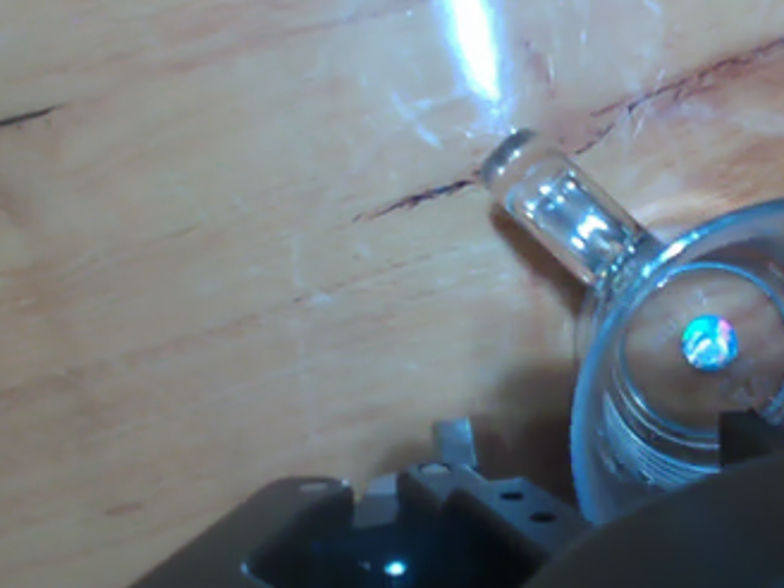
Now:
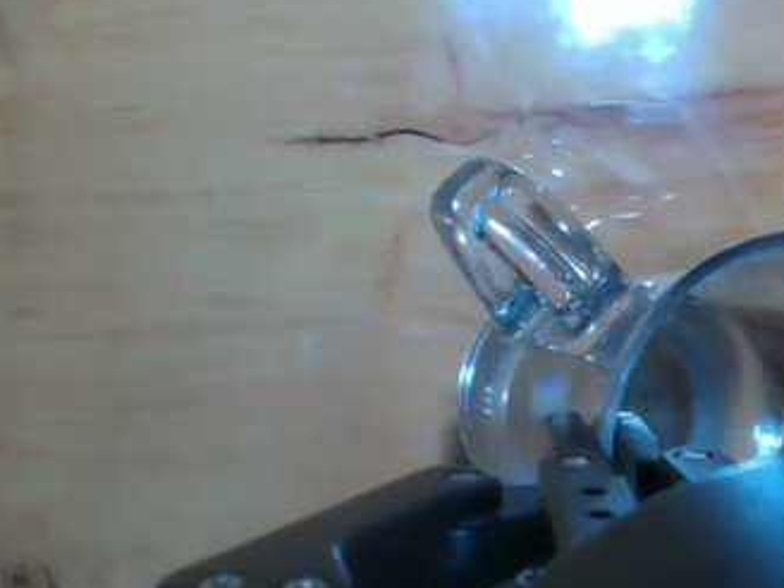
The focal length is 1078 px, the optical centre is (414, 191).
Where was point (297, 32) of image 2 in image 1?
[350, 87]
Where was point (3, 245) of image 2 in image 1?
[73, 437]
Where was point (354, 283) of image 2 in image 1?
[502, 347]
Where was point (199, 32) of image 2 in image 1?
[237, 121]
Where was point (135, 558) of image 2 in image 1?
out of view
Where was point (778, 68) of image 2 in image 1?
out of view
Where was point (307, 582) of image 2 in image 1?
on the gripper
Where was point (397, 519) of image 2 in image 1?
on the gripper
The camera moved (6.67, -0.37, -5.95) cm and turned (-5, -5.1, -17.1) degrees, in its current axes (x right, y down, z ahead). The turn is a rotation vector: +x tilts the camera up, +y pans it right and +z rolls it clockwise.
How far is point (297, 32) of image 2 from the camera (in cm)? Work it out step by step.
In image 1: (350, 87)
Lens distortion: small
With the camera's turn undone = (350, 87) rotated by (5, 5.1, 17.1) degrees = (492, -8)
Shift in x = 492 - 297 = 195 px
Pixels from centre = 492 - 414 = 78 px
Depth = (focal length × move right - pixels from centre × move ahead) / shift = (1078 × 6.67 - 78 × (-5.95)) / 195 = (7190.26 - (-464.1)) / 195 = 7654.36 / 195 = 39.3 cm
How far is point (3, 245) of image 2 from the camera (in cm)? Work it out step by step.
In image 1: (73, 437)
Lens distortion: small
With the camera's turn undone = (73, 437) rotated by (5, 5.1, 17.1) degrees = (137, 244)
Shift in x = 137 - 3 = 134 px
Pixels from centre = 137 - 414 = -277 px
Depth = (focal length × move right - pixels from centre × move ahead) / shift = (1078 × 6.67 - (-277) × (-5.95)) / 134 = (7190.26 - 1648.15) / 134 = 5542.11 / 134 = 41.4 cm
